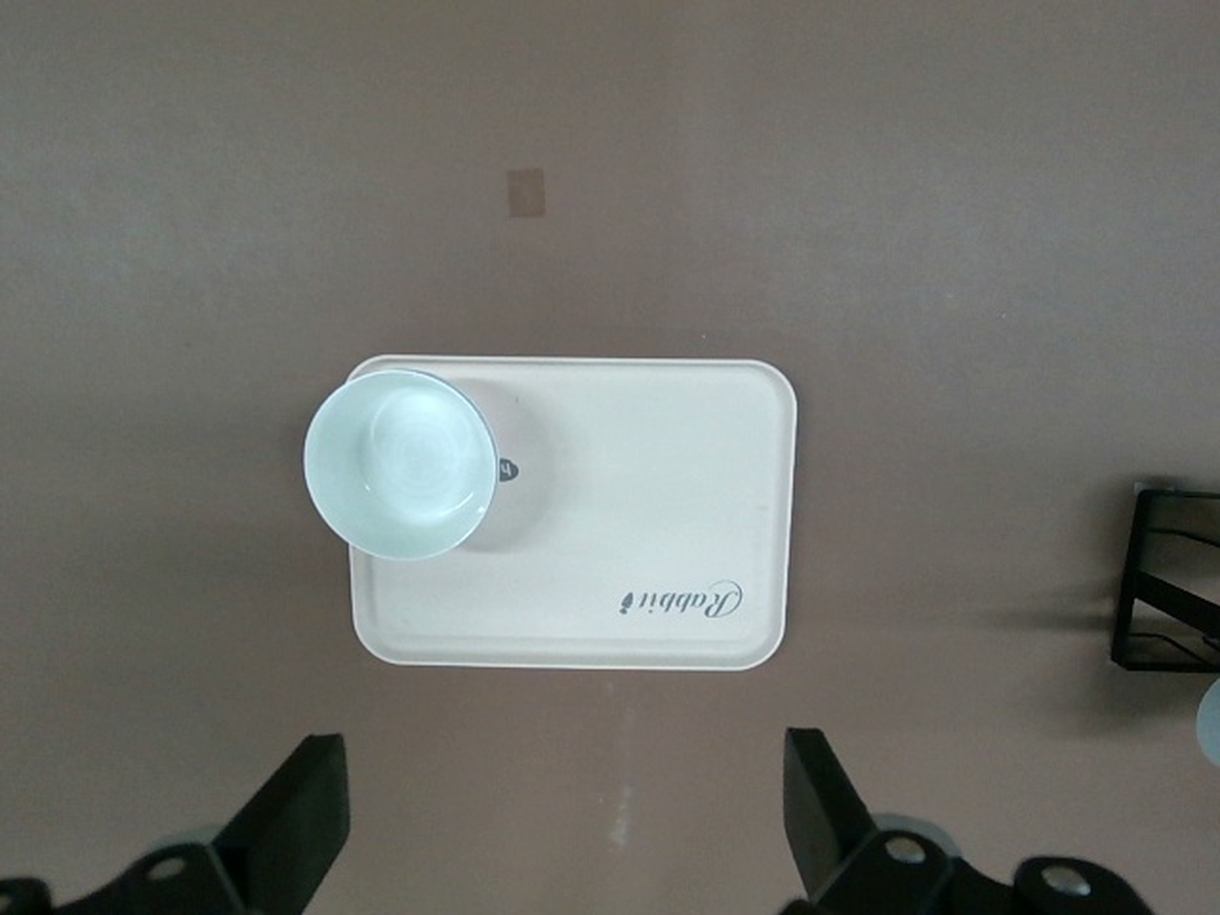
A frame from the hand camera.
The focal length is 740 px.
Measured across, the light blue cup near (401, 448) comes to 118 millimeters.
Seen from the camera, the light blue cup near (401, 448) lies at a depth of 498 millimeters.
